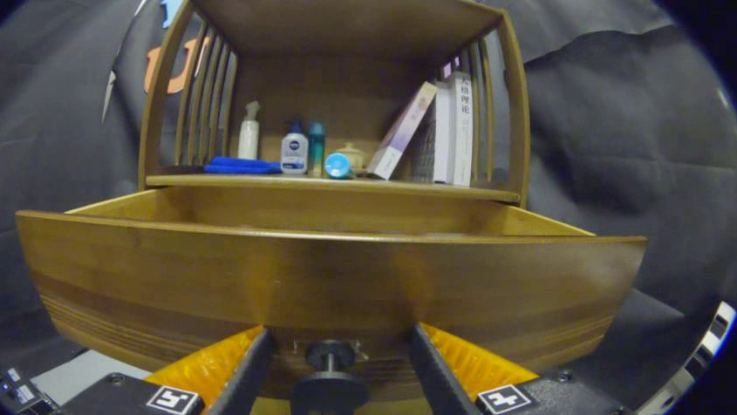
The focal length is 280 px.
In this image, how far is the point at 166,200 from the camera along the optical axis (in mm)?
309

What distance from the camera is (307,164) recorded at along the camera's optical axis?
640 mm

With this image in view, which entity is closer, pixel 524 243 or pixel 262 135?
pixel 524 243

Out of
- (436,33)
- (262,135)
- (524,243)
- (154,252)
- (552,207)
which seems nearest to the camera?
(154,252)

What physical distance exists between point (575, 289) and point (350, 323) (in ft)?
0.52

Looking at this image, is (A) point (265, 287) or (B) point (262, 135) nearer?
(A) point (265, 287)

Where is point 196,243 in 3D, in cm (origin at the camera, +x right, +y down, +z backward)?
(-8.0, 1.9, -11.2)

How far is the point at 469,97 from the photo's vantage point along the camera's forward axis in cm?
50.7

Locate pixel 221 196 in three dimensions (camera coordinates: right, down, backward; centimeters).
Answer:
(-20.8, -2.0, -36.4)

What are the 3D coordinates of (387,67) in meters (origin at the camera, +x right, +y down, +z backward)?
(0.060, -0.431, -0.665)

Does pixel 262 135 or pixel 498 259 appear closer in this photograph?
pixel 498 259

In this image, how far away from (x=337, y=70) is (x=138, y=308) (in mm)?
718

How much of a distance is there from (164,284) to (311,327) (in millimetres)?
84

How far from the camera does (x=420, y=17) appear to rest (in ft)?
1.36

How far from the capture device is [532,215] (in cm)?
30.9

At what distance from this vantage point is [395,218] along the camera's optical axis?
40.2cm

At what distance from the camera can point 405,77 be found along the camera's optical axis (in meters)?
0.68

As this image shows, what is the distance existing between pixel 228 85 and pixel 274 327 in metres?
0.68

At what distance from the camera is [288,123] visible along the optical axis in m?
0.64

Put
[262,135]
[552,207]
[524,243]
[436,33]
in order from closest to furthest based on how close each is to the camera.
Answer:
[524,243], [436,33], [262,135], [552,207]

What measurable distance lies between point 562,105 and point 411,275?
3.347 feet

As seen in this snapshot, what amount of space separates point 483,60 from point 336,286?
552mm

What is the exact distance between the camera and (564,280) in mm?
145
